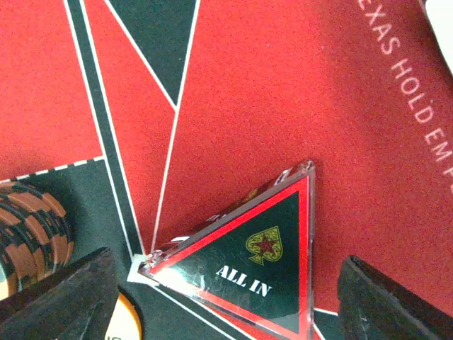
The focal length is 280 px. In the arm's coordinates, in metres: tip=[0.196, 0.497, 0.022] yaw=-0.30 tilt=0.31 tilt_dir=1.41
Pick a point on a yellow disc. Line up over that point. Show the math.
Yellow disc: at (124, 326)
Where the gripper would land: (230, 263)
Gap right in the picture: about -0.041 m
Gap up in the picture: about -0.029 m
Picture right, in the arm's axes = (cos(yaw), sin(yaw)) = (cos(-0.30), sin(-0.30)) = (0.955, -0.296)
Picture up, in the arm's axes = (-sin(yaw), cos(yaw)) = (0.296, 0.955)
Move = gap right * picture right + gap up * picture up = -0.041 * (0.955, -0.296) + (-0.029) * (0.296, 0.955) = (-0.048, -0.016) m
Goal = tip + move = (0.196, 0.497) + (-0.048, -0.016) = (0.148, 0.481) m
Distance to move = sqrt((-0.048)^2 + (-0.016)^2) = 0.051 m
Already lined up (within 0.02 m)? 0.051 >= 0.02, so no
